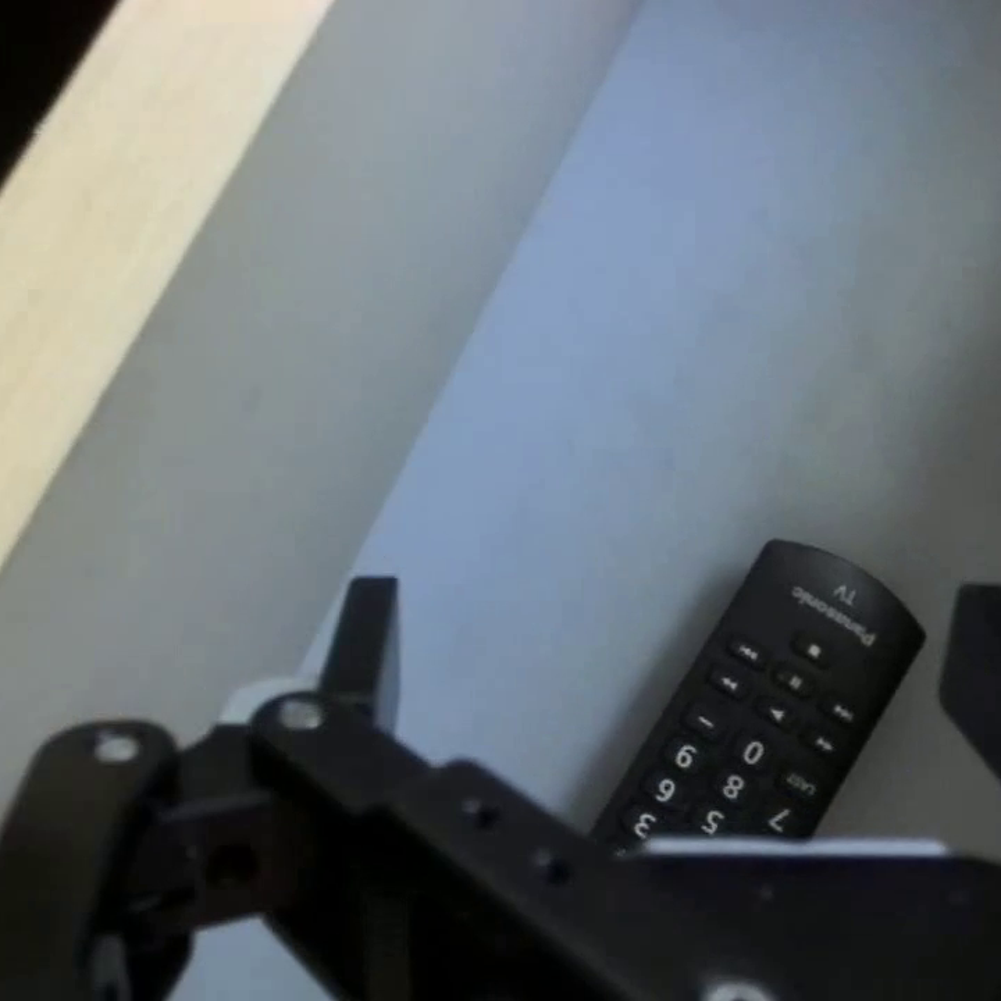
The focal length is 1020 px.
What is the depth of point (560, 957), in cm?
7.4
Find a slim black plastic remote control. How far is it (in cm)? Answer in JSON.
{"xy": [763, 722], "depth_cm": 26.8}
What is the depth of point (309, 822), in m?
0.107
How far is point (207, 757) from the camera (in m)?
0.114
